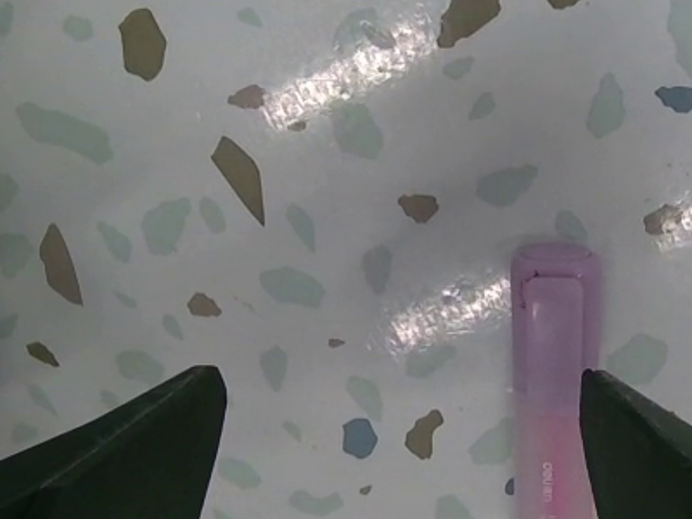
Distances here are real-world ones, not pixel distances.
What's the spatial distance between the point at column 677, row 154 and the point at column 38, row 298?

about 8.1 inches

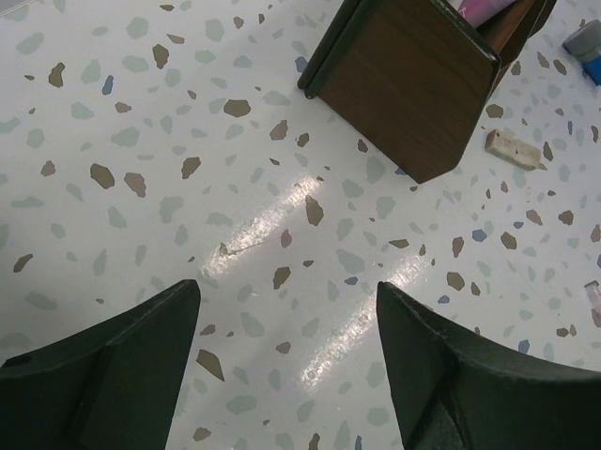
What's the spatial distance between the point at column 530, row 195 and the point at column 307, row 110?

about 9.1 inches

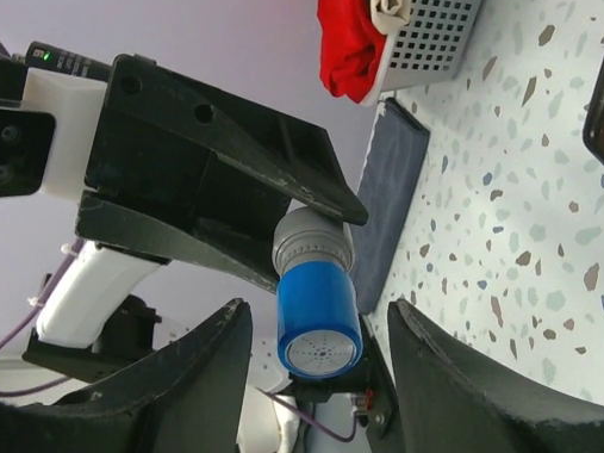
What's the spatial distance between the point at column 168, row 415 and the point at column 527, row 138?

about 16.2 inches

